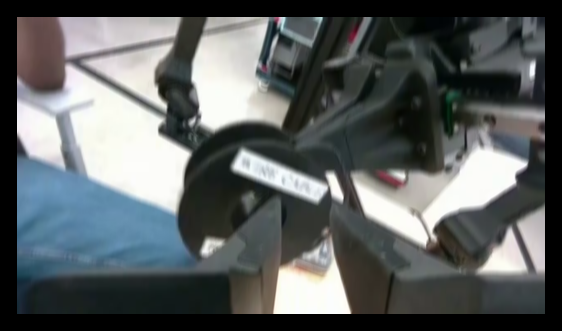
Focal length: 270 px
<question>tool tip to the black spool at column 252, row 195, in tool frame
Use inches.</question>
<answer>left by 0.9 inches, then up by 0.3 inches, then forward by 0.0 inches</answer>
